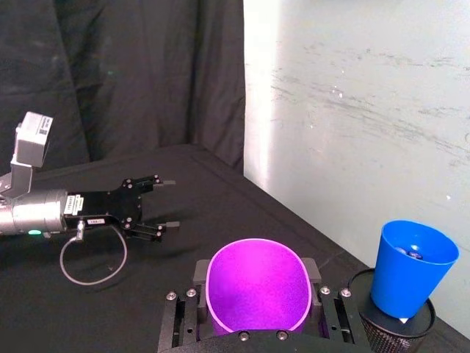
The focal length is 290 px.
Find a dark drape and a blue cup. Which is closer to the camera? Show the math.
Dark drape: at (134, 76), depth ≈ 76.1 cm
Blue cup: at (412, 283), depth ≈ 25.6 cm
Compare the depths: 25.6 < 76.1
Closer: blue cup
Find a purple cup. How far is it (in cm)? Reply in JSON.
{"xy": [258, 290], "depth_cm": 16.8}
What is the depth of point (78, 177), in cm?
70.8
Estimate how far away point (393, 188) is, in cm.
69.4
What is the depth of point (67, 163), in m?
0.75
